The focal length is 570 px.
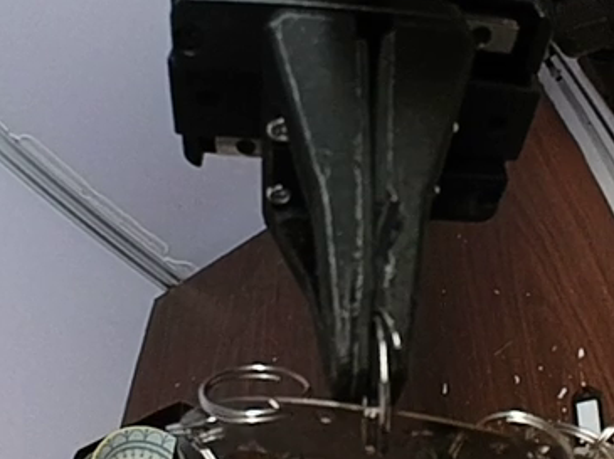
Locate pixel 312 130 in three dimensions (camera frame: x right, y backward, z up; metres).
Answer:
(0.001, -0.104, 0.018)

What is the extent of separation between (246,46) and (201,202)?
78.1cm

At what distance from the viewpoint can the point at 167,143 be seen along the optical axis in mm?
819

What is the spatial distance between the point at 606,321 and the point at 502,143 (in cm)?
28.6

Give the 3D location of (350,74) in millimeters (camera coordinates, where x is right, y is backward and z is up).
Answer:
(8, -109, 31)

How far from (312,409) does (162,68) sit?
711 mm

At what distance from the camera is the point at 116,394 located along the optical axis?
0.809m

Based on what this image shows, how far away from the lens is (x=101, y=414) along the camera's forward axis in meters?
0.772

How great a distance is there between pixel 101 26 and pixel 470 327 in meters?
0.592

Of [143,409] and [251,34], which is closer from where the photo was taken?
[251,34]

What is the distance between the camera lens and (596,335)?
36.8cm

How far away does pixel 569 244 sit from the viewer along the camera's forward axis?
435mm

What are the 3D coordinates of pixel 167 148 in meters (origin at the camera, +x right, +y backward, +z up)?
(-0.210, -0.825, 0.118)

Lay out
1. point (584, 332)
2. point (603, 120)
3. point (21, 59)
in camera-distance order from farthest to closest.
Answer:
point (21, 59) > point (603, 120) > point (584, 332)

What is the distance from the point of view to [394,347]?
0.306ft

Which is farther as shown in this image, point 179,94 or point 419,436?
point 179,94

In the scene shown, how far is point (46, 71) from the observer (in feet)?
2.437

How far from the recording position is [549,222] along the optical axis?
464 millimetres

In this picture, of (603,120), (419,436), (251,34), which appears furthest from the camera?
(603,120)

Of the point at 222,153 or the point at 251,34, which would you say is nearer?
the point at 251,34

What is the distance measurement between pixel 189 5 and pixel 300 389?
0.491 m

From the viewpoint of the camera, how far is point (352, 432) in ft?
0.313

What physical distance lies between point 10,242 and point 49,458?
318 millimetres
